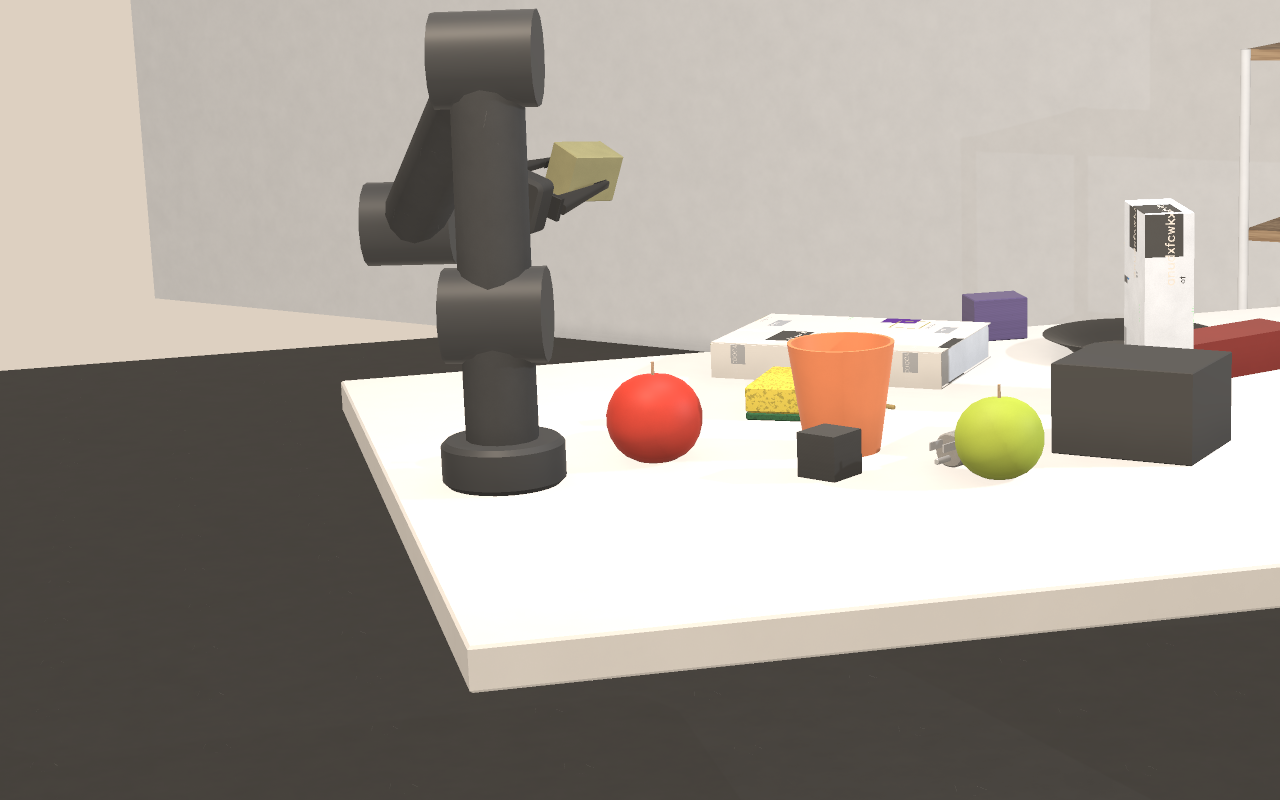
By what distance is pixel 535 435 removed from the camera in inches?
72.92

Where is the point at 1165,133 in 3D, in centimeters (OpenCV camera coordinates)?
(117.9, -59.8, 543.8)

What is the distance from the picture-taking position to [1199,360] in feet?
6.113

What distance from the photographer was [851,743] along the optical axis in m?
3.424

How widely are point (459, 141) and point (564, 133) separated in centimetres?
466.4

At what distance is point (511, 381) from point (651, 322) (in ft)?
14.993

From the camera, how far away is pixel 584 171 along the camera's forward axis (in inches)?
92.04

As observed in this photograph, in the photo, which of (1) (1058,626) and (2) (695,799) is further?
(2) (695,799)

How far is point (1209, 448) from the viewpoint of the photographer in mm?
1864

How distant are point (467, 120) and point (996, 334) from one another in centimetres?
74.1

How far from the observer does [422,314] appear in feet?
22.523

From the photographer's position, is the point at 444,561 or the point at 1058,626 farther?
the point at 444,561

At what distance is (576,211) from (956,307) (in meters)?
1.158

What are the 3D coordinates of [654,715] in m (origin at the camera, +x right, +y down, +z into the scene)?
(0.021, 0.465, 3.571)

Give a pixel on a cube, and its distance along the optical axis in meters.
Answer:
(829,452), 1.825 meters

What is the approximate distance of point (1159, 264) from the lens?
1.973m

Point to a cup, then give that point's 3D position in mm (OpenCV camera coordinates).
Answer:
(843, 381), at (158, -14, 1879)

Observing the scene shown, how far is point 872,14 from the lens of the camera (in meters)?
5.821

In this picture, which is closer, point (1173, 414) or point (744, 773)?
point (1173, 414)
